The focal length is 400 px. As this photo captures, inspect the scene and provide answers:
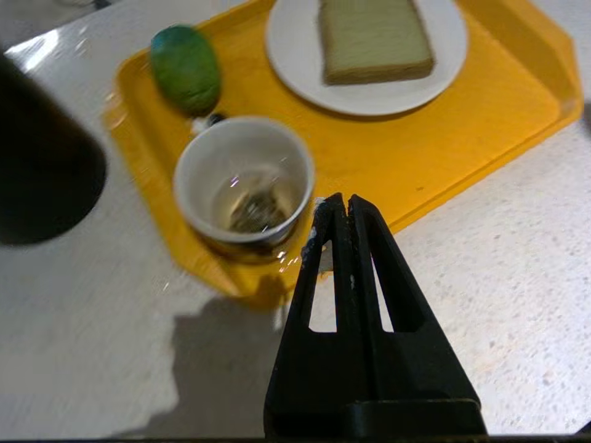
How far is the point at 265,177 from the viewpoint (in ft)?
1.161

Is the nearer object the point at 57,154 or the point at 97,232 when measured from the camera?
the point at 57,154

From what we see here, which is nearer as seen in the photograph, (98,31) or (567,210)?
(567,210)

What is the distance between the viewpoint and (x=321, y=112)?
16.54 inches

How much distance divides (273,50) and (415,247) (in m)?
0.253

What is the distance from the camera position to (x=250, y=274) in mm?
342

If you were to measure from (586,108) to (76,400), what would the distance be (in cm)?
56.9

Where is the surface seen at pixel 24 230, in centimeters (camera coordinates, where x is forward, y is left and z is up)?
(36.1, 23.8, -0.8)

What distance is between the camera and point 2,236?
0.362m

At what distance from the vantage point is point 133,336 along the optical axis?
1.138 ft

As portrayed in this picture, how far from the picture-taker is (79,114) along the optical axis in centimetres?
43.9

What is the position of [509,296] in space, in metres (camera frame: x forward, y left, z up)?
(0.358, -0.196, -0.069)

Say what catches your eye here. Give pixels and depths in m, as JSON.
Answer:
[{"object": "mug", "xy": [244, 185], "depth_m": 0.356}]

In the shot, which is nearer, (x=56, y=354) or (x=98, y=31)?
(x=56, y=354)

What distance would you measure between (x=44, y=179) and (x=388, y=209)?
296 mm

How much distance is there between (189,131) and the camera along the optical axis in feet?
1.342

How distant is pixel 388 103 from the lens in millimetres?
401

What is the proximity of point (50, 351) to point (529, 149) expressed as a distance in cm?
47.3
